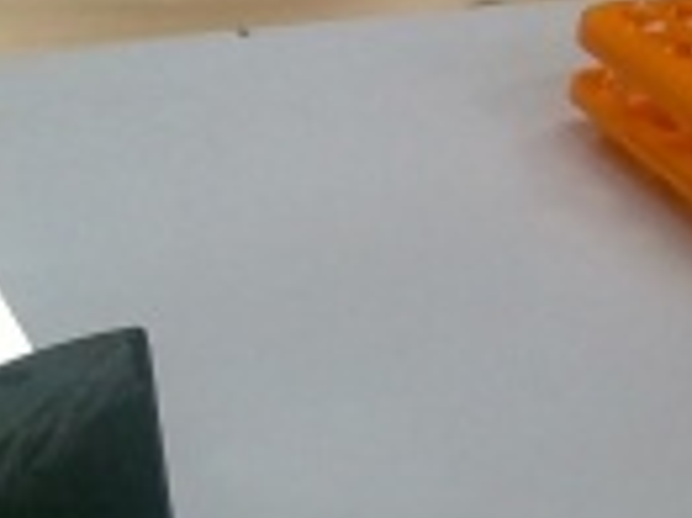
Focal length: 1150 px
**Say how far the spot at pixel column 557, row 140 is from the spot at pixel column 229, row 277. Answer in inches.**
5.8 in

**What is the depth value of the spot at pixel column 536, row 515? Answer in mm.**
270 mm

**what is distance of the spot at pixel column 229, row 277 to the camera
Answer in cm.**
33.6 cm

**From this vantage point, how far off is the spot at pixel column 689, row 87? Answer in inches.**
14.5 in

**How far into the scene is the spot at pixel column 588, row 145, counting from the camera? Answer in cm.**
42.4 cm

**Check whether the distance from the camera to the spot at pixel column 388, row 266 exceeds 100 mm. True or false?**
true

